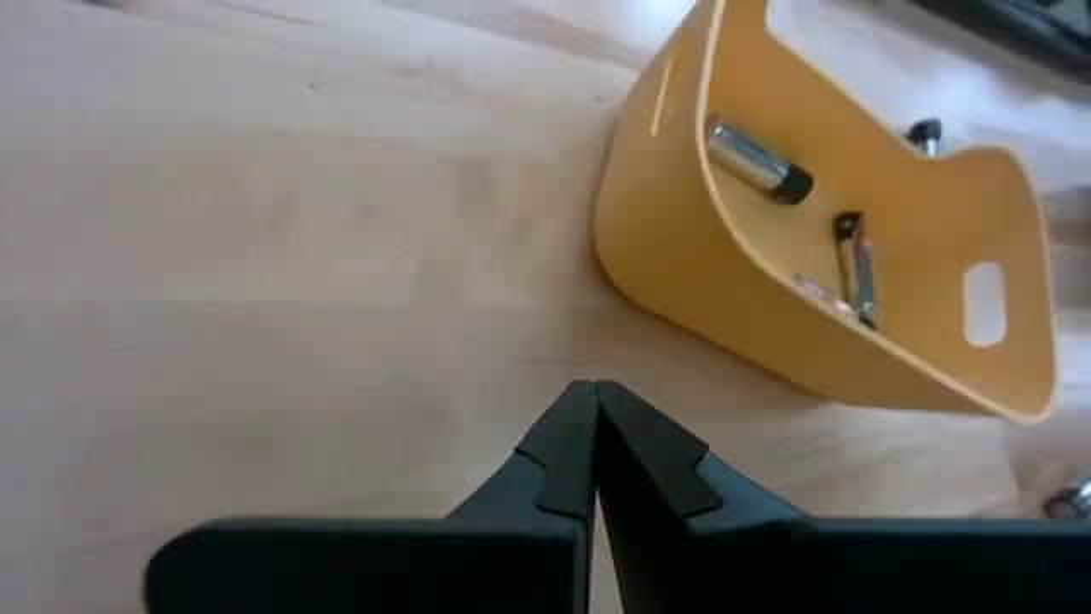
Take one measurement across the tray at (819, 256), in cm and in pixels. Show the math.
Actual size ≈ 15.6 cm
Edge pixels: (621, 111), (1054, 332)
Size in pixels = √((1054 - 621)² + (332 - 111)²) = 486 px
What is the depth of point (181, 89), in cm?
12.5
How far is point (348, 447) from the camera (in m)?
0.126
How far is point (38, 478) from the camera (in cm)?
10.0
